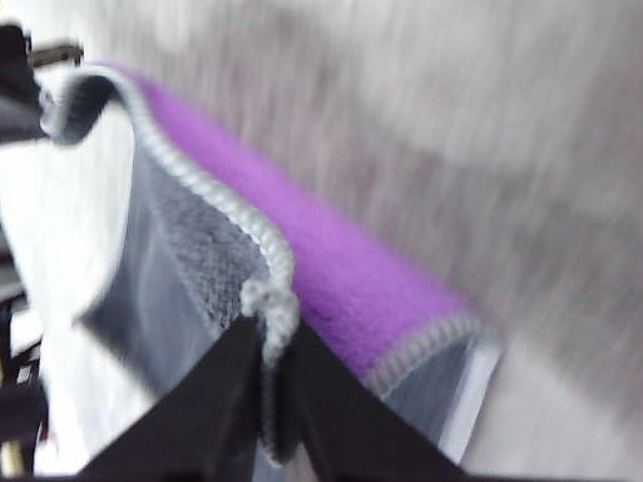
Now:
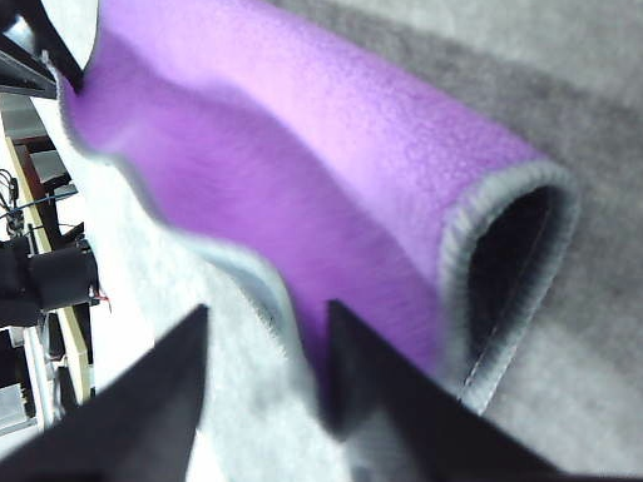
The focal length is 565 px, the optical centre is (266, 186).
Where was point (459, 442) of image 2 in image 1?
on the gripper
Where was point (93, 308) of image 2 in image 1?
[38, 448]
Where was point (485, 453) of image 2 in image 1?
on the gripper
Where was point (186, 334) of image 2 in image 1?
on the gripper
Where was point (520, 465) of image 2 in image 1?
on the gripper
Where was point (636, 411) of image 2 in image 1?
out of view
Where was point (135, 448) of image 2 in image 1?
on the gripper
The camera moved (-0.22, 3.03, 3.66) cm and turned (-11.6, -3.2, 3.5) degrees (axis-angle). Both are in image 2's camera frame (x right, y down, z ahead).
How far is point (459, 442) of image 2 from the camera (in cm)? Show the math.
In image 1: it moves with the camera, so can't triangulate
Estimated depth: about 7.2 cm
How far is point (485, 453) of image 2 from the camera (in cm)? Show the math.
In image 1: it moves with the camera, so can't triangulate
Estimated depth: about 7.0 cm
